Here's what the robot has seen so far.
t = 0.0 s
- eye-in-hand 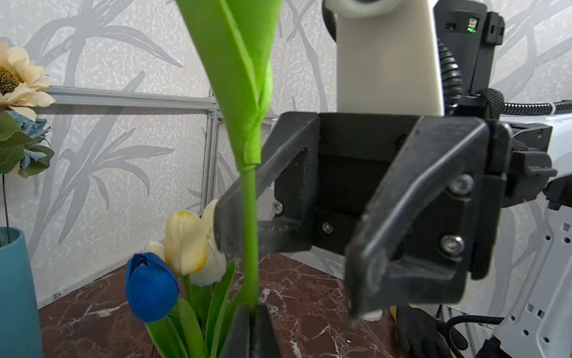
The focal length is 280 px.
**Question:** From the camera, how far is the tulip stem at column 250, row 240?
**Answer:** Roughly 3.6 inches.

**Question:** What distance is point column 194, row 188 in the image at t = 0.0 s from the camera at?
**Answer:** Roughly 36.9 inches.

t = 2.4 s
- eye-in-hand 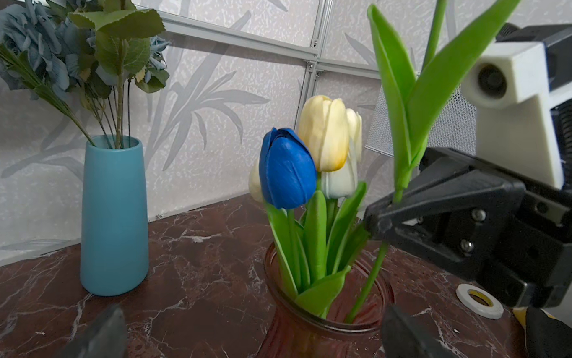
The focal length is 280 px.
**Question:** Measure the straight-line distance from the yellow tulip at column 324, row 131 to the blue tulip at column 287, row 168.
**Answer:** Roughly 1.3 inches.

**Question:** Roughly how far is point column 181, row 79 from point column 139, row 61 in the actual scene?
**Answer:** Roughly 12.0 inches.

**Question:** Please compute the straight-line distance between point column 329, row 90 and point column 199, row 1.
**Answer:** Roughly 18.4 inches.

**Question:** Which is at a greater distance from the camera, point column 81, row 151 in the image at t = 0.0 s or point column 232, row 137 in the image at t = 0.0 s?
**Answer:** Point column 81, row 151 in the image at t = 0.0 s.

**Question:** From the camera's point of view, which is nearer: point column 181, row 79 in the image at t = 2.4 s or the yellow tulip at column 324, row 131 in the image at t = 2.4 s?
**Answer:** The yellow tulip at column 324, row 131 in the image at t = 2.4 s.

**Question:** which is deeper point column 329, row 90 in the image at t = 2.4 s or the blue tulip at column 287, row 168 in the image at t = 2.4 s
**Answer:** Point column 329, row 90 in the image at t = 2.4 s.

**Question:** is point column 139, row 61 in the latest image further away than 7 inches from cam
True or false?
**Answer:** True.

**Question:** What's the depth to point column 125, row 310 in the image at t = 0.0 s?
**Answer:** Roughly 21.6 inches.

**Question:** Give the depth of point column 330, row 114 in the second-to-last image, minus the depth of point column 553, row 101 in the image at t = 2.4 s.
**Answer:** -1.1 inches.

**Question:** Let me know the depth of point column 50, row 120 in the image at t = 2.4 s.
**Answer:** Roughly 16.7 inches.

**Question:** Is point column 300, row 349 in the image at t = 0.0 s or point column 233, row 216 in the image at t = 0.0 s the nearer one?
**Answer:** Point column 233, row 216 in the image at t = 0.0 s.

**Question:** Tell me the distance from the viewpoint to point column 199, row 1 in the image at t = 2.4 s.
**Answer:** Roughly 21.7 inches.

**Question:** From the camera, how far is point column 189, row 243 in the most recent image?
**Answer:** Roughly 22.2 inches.

